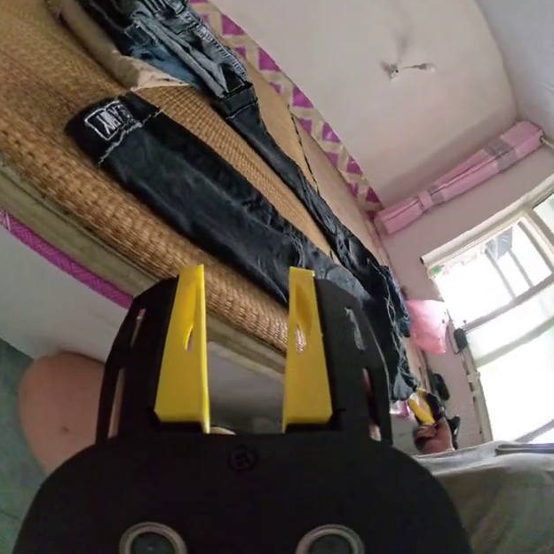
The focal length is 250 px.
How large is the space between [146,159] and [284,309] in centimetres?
26.1

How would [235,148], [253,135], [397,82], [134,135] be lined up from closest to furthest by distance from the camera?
1. [134,135]
2. [235,148]
3. [253,135]
4. [397,82]

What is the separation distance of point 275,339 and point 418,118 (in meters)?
2.934

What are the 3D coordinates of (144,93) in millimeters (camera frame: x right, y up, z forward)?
(-219, 312, 313)

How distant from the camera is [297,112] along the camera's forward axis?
2.097 meters

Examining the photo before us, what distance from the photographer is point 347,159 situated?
2479mm

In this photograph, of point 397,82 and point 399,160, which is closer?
point 397,82

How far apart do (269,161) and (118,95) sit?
0.415m

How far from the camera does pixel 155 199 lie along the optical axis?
0.228 meters

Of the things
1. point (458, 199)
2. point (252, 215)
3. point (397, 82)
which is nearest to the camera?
point (252, 215)

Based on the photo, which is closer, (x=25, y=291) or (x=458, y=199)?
(x=25, y=291)

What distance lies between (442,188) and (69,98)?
3.071 metres

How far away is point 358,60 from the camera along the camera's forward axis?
1729 mm

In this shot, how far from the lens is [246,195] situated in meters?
0.403

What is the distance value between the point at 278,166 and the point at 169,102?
0.355 m

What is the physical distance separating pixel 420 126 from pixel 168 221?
2992mm

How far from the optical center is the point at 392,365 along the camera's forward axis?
701 mm

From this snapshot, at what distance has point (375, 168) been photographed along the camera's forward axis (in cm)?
256.7

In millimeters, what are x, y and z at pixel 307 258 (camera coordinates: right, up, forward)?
(59, 34, 473)

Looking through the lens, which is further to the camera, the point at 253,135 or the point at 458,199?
the point at 458,199

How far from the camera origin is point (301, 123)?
2.106 metres

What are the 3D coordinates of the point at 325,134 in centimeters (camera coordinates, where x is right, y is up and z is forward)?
(52.4, 143.7, 227.8)

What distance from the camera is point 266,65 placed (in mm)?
1769
